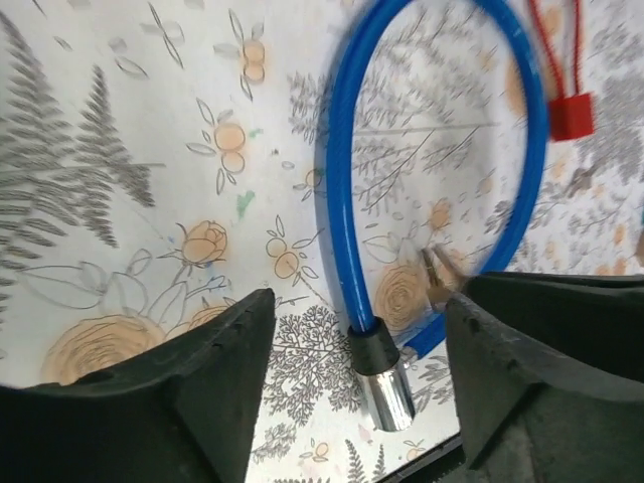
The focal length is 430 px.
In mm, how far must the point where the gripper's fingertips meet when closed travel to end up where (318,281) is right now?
65

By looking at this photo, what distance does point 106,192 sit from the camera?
16.0cm

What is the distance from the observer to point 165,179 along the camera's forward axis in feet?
0.557

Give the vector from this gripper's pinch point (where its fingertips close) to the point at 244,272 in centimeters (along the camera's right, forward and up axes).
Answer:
(-4.5, 4.3, 0.7)

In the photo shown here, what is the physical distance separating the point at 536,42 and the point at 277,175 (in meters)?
0.221

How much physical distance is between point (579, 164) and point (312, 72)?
258 millimetres

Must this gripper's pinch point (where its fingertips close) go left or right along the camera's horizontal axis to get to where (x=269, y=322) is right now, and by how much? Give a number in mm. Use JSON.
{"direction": "left", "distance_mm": 29}

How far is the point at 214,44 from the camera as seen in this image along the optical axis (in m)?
0.173

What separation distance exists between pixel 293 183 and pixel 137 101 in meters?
0.069

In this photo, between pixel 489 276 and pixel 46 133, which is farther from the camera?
pixel 489 276

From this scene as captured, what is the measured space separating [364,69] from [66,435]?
0.187 m

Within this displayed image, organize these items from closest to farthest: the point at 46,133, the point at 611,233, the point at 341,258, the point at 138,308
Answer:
1. the point at 46,133
2. the point at 138,308
3. the point at 341,258
4. the point at 611,233

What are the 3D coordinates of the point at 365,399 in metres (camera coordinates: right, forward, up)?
(0.023, 0.226, -0.084)

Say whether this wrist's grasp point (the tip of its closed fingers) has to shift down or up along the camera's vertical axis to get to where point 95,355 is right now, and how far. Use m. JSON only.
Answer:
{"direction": "down", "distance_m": 0.021}

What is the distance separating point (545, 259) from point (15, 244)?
32.9cm

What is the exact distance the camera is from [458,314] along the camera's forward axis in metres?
0.123

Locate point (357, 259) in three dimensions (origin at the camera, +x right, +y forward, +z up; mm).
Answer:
(18, 209, -9)

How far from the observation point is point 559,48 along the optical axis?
30.4 centimetres

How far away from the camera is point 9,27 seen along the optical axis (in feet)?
0.463

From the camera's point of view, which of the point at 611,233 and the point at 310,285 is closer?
the point at 310,285

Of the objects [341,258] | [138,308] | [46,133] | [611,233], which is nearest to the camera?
[46,133]

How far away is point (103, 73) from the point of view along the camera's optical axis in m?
0.155

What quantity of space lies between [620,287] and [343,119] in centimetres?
14.4

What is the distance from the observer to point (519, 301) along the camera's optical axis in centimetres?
19.5

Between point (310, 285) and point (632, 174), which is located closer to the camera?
point (310, 285)

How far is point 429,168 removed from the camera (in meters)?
0.245

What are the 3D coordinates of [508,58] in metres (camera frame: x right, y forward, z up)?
(0.122, 0.272, 0.120)
